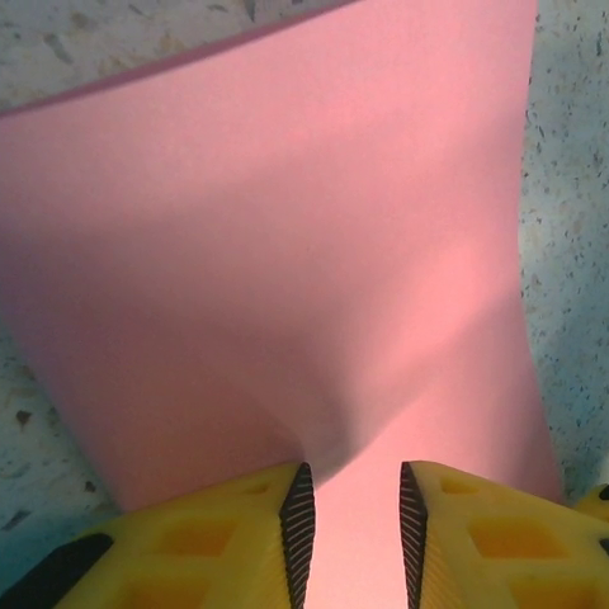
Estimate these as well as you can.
Looking down the gripper's axis, how far ahead of the tips is the pink paper at (x=242, y=250)? Answer in a sentence. Answer: Looking down the gripper's axis, the fingertips are behind the pink paper at (x=242, y=250) by 0.6 centimetres.
Is the closest approach of the TCP's axis to the pink paper at (x=242, y=250) within 2.3 centimetres? Write 1 for yes and 0 for no. Answer: 0
